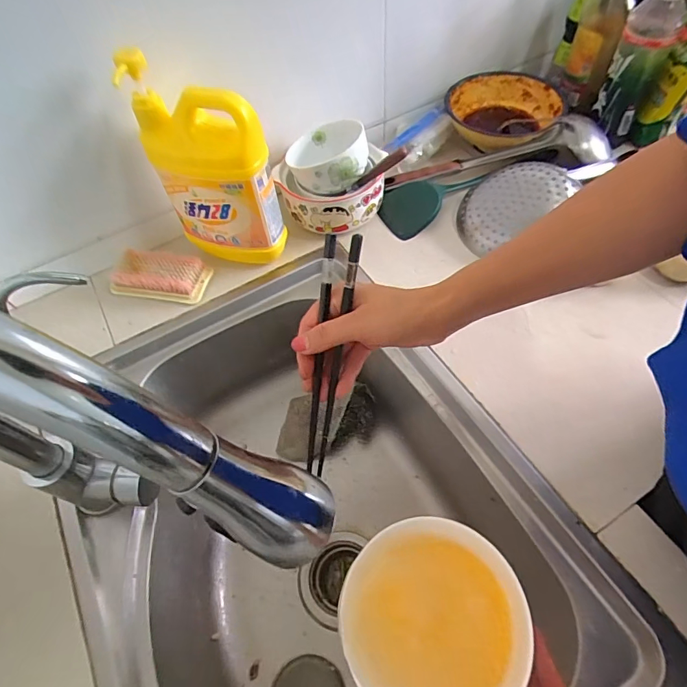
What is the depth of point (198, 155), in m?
0.488
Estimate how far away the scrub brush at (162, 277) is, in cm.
59.0
